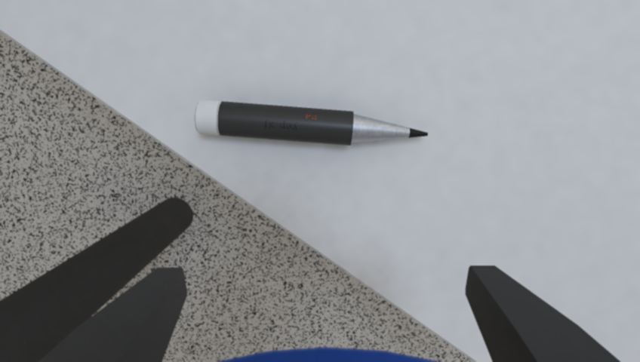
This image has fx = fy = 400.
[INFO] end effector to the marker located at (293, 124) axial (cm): 12.0
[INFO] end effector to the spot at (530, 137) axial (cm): 13.5
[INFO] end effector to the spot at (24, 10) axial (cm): 15.2
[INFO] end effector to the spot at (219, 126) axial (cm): 12.0
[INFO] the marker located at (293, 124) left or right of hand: left
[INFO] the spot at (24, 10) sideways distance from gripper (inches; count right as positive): -6.5
